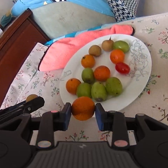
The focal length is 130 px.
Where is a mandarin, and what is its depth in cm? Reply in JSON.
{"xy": [83, 108], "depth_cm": 13.1}
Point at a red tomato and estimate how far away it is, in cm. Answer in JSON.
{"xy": [122, 68], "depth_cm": 22.5}
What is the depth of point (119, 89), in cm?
20.2
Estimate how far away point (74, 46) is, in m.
0.356
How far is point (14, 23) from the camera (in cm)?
41.7
